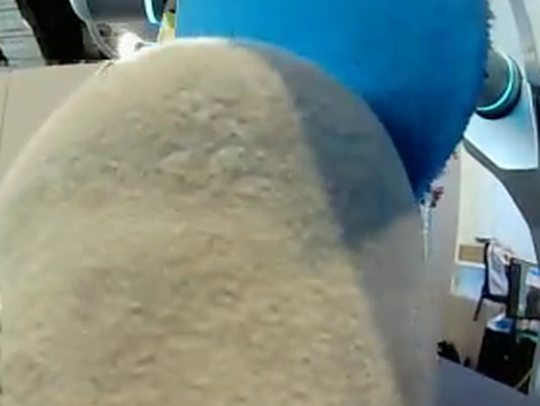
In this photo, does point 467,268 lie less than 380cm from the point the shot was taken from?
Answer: yes
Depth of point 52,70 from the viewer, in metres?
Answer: 2.167
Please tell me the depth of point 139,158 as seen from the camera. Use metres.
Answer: 0.050
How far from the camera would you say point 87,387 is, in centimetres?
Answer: 3.8
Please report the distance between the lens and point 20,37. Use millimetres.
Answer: 4268
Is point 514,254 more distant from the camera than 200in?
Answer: no
